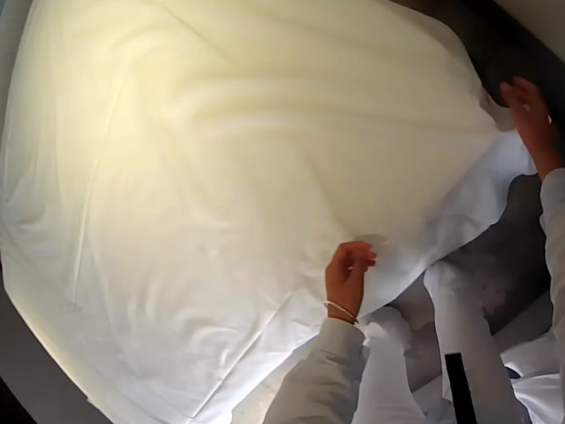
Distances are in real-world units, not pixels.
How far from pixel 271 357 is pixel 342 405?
363 millimetres

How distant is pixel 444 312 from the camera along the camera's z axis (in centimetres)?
67.8

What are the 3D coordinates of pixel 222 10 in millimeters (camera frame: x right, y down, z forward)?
(-122, -348, 523)

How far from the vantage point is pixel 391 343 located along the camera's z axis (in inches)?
32.77

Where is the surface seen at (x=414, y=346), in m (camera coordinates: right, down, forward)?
(0.540, 0.570, 1.297)

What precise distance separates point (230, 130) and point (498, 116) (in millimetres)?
439

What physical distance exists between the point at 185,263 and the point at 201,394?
446 mm

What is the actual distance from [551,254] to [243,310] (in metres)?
0.582

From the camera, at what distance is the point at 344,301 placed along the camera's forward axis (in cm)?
46.9

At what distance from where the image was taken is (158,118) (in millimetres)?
642

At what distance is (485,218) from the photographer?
2.487ft

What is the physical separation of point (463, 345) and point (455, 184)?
322mm

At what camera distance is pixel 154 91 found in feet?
2.072

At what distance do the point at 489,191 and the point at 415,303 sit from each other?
24.59 inches

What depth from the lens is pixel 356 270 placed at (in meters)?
0.485

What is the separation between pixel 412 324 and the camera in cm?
124.9

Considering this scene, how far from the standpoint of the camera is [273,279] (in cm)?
64.3

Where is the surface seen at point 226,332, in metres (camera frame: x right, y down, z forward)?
(-0.136, 0.268, 0.746)
